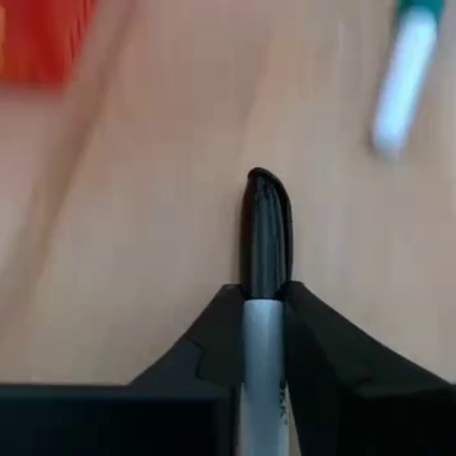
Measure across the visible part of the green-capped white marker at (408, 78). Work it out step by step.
True size: about 1.1 cm
Edges: (388, 74), (424, 81)
Size in pixels = sqrt((424 - 388)^2 + (81 - 74)^2) = 37 px
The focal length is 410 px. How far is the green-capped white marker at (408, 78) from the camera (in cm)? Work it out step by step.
Distance = focal length * true size / size in pixels = 410 * 1.1 / 37 = 12.2 cm
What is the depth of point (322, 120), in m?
0.11
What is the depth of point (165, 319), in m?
0.09
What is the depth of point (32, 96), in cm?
10.4
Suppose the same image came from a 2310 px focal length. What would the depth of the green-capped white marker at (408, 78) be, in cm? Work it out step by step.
Distance = focal length * true size / size in pixels = 2310 * 1.1 / 37 = 68.7 cm
